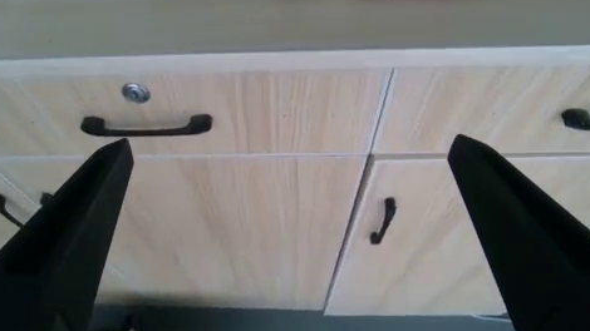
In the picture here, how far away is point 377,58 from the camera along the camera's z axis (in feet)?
1.112

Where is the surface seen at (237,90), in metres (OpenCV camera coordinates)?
(-0.051, -0.067, 0.369)

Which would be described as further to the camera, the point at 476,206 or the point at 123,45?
the point at 123,45

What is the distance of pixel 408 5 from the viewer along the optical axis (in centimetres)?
35.4

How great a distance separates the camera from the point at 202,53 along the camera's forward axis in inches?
12.84

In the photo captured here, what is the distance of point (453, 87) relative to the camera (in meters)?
0.374

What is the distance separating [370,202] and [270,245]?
239 millimetres

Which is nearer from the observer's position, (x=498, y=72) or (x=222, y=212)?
(x=498, y=72)

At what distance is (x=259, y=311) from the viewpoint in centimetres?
110.7

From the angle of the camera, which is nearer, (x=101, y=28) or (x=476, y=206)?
(x=476, y=206)

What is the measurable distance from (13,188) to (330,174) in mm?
439

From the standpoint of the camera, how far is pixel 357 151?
46.5 cm

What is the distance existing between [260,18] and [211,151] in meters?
0.172

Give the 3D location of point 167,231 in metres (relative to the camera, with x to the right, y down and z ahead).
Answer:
(-0.216, 0.112, 0.689)

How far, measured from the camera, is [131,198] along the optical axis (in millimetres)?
577

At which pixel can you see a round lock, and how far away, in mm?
(134, 93), 367 mm

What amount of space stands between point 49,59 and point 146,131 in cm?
10.9

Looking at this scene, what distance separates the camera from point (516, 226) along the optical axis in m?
0.096
